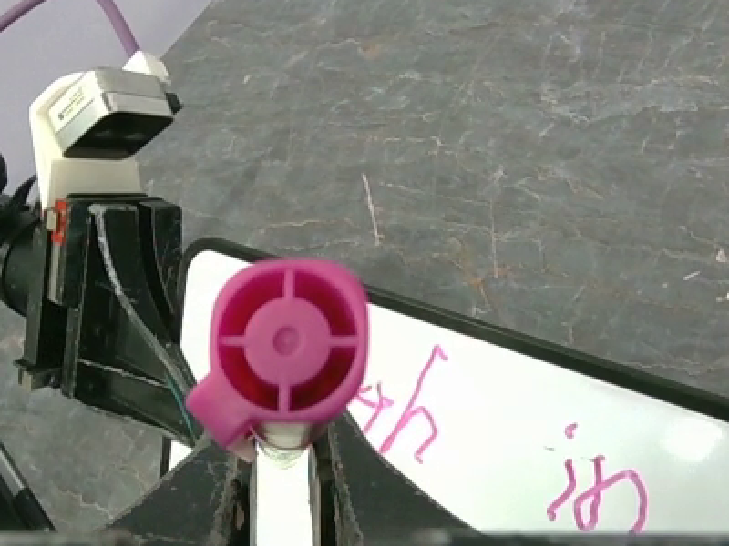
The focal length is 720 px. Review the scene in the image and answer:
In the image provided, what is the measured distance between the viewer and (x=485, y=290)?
431 millimetres

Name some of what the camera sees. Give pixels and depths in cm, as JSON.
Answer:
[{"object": "pink marker", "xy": [281, 344], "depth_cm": 6.7}, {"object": "whiteboard", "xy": [518, 428], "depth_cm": 23.0}]

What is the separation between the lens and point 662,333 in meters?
0.376

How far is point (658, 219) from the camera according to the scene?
0.413 m

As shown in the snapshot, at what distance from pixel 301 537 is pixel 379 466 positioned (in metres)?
0.220

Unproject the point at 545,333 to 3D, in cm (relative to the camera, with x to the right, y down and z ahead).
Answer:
(9.9, 3.4, 40.1)

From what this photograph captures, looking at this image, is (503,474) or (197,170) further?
(197,170)

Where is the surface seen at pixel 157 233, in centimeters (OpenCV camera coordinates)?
(-9.9, -1.9, 33.6)

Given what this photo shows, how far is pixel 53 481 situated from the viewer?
0.490m

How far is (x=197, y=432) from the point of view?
0.314 metres

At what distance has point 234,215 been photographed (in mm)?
563

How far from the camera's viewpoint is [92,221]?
31.4 cm

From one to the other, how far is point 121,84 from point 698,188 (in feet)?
1.017

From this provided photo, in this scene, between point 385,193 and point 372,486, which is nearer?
point 372,486

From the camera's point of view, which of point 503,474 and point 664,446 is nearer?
point 664,446

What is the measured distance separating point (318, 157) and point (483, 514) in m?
0.372

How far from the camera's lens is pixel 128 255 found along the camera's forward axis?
322 mm

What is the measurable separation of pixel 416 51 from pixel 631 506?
44.2 centimetres
